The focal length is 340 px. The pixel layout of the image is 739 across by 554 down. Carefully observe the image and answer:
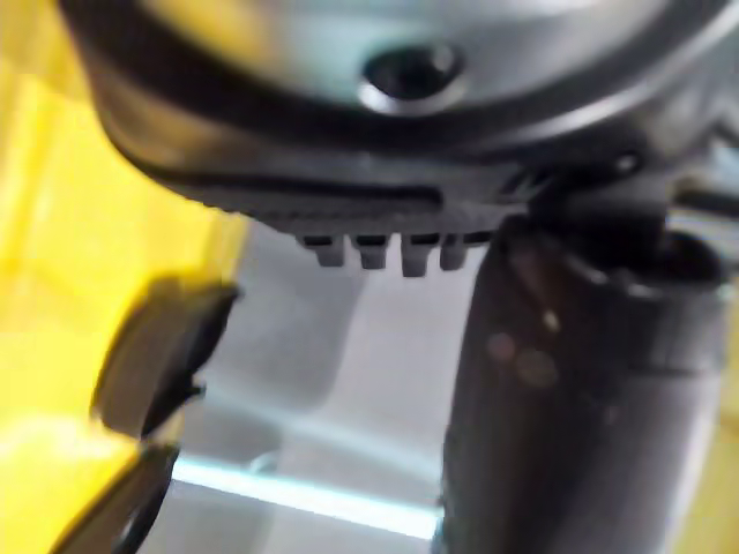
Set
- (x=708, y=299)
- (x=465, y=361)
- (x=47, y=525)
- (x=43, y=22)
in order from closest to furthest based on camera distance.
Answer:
(x=708, y=299) < (x=465, y=361) < (x=43, y=22) < (x=47, y=525)

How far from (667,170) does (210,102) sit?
0.197ft

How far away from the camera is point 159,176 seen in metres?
0.054

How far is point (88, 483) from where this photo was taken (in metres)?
0.325

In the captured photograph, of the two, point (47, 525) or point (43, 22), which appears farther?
point (47, 525)

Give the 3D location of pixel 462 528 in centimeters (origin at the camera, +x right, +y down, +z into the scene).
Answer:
(1.5, 4.6, 6.9)

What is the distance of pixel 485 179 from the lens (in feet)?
0.166

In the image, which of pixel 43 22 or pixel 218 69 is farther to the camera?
pixel 43 22

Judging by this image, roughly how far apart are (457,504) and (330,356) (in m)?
0.704

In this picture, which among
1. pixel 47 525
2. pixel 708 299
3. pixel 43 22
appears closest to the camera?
pixel 708 299

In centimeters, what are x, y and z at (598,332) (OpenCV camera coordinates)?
(2.6, 0.5, 4.3)

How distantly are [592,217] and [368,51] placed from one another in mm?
37

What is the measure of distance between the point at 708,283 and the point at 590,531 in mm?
36

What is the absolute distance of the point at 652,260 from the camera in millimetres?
44

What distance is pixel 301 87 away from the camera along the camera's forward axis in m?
0.043

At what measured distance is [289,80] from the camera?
42 millimetres

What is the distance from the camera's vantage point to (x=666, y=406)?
0.041 m

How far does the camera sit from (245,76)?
42mm

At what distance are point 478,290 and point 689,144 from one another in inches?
1.28

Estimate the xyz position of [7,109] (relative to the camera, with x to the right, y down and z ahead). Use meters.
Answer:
(-0.158, -0.078, 0.140)

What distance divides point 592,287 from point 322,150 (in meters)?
0.039

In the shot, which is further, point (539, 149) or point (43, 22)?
point (43, 22)

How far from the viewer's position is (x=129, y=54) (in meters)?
0.041
